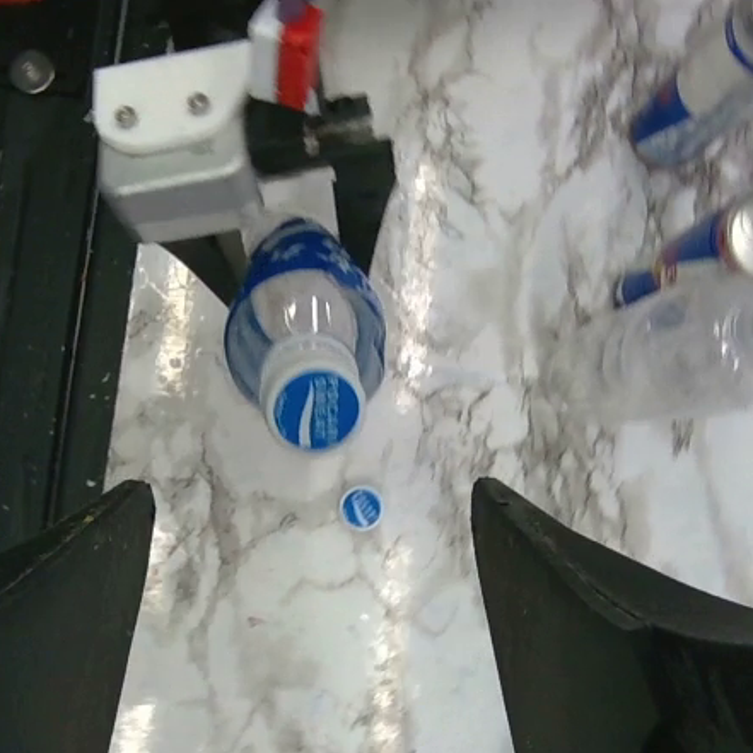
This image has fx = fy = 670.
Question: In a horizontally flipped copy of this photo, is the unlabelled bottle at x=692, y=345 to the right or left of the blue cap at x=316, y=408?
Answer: left

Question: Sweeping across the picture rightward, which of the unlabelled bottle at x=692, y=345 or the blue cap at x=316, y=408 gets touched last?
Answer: the unlabelled bottle

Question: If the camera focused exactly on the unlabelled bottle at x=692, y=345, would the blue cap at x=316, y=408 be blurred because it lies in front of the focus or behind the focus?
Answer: in front of the focus

